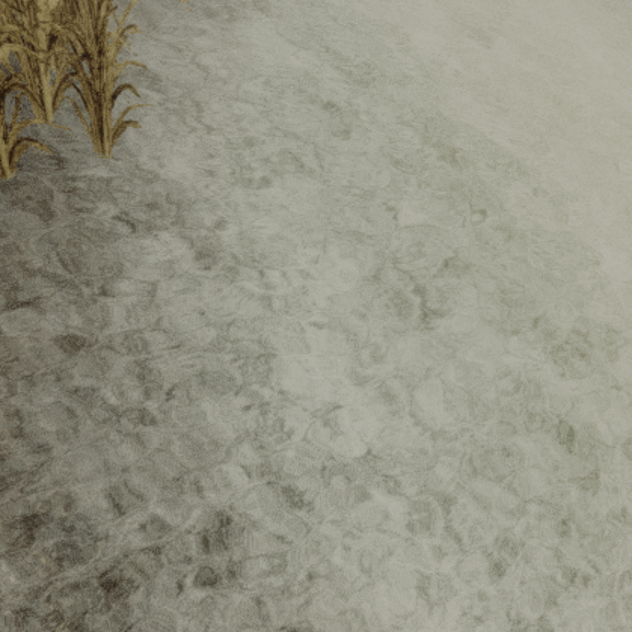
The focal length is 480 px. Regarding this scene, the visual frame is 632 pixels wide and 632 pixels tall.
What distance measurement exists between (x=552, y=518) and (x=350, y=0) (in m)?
8.89

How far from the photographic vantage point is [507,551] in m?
3.88

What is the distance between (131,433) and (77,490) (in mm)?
511

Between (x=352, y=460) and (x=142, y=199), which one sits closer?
(x=352, y=460)

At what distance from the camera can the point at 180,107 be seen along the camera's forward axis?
6.01 meters

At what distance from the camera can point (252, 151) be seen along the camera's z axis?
19.5 feet

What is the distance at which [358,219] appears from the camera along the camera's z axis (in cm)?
585

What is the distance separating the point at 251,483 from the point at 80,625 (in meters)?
1.33

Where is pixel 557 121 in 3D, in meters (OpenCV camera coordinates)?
(4.68, -3.70, 9.22)

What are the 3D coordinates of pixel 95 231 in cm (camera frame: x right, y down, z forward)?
(-190, -71, 470)

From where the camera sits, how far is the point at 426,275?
5653 mm

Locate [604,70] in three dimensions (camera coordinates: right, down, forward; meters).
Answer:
(7.05, -5.93, 11.66)

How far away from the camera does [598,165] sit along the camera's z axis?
878cm

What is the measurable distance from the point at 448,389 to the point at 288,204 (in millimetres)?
2707

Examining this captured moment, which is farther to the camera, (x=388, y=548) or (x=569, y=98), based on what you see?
(x=569, y=98)

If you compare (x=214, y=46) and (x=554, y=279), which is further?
(x=214, y=46)

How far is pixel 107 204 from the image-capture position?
4916mm

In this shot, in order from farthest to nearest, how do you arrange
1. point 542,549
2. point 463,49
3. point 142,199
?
point 463,49
point 142,199
point 542,549

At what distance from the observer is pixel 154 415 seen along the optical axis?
3847mm

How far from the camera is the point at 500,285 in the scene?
5956 mm

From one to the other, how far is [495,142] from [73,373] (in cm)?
707

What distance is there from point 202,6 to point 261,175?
3161 mm

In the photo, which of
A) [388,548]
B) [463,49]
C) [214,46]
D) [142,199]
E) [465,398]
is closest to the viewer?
[388,548]
